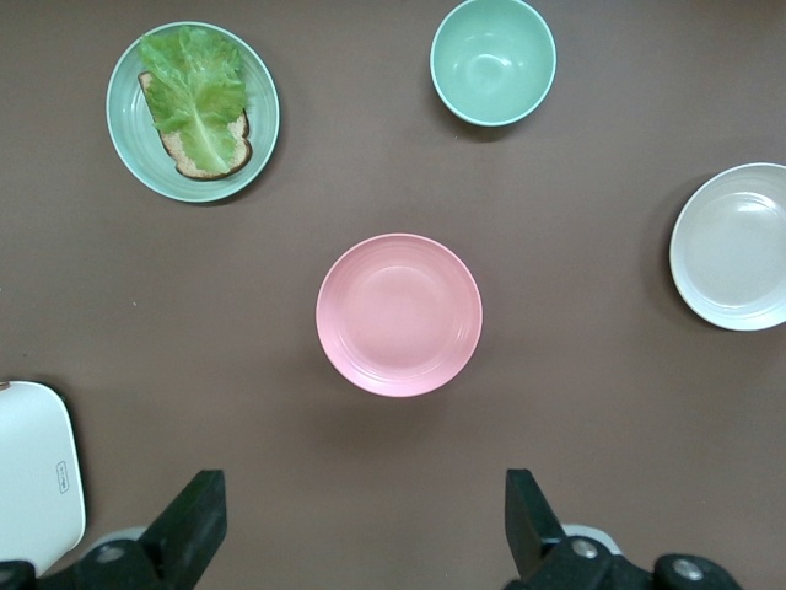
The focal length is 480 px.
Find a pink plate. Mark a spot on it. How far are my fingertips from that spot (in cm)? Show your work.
Where the fingertips would meet: pixel (366, 480), depth ≈ 16.4 cm
Pink plate: pixel (399, 310), depth ≈ 58.8 cm
Ahead = object depth − fingertip depth = 58.8 − 16.4 = 42.4 cm
Right of the fingertips ≈ 1.4 cm
Down from the fingertips ≈ -5.0 cm
Straight-line distance = √(ahead² + right² + down²) = √(42.4² + 1.4² + (-5.0)²) = 42.7 cm
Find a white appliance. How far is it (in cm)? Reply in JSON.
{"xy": [42, 497], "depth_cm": 55.2}
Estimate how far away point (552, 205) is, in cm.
57.3
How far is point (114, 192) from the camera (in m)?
0.577
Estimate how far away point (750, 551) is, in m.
0.621
